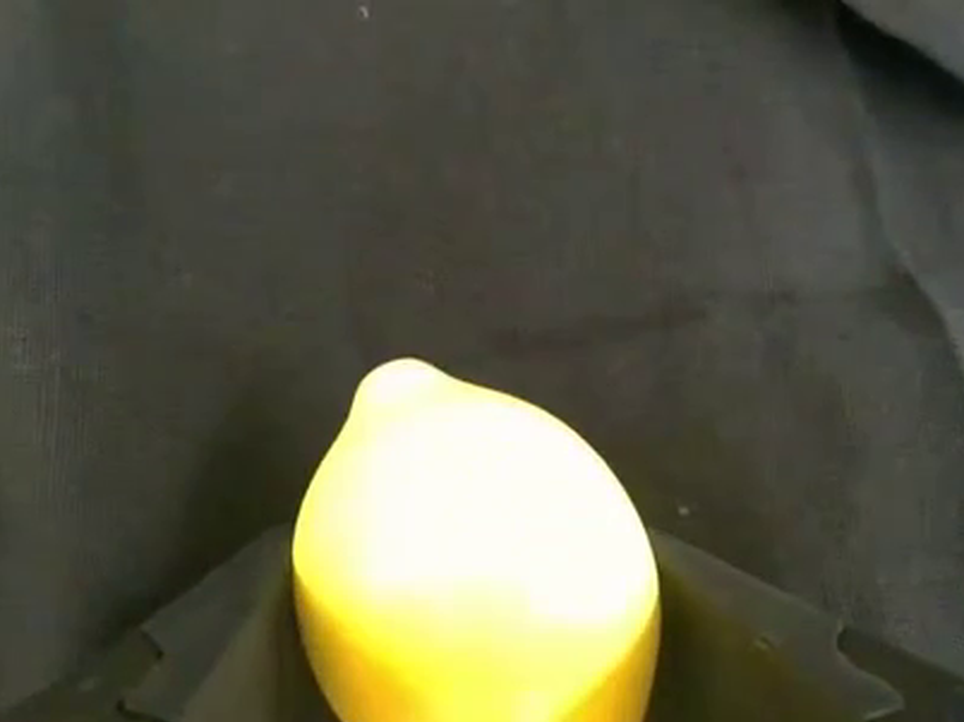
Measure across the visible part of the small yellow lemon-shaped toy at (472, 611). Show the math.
True size ≈ 4.1 cm
Opposite edges: (296, 574), (655, 651)
Size in the image = √((655 − 296)² + (651 − 574)²) = 367 px
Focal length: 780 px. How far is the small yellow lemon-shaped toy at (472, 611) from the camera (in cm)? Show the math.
Depth = focal length × true size / size in the image = 780 × 4.1 / 367 = 8.7 cm
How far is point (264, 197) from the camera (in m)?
0.112
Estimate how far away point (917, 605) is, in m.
0.100
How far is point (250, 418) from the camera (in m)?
0.105
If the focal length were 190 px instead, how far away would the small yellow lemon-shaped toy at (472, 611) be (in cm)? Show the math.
Depth = focal length × true size / size in the image = 190 × 4.1 / 367 = 2.1 cm
